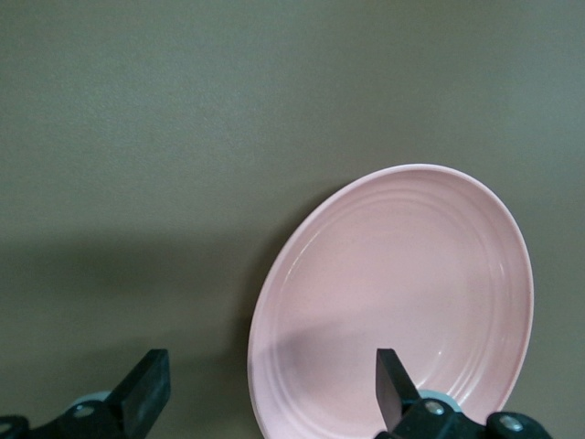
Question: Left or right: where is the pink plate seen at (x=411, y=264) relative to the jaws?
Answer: Right

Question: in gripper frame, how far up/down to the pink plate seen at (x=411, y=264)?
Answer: Up 3.0 cm

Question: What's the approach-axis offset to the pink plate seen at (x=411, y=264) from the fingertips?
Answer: 6.5 cm

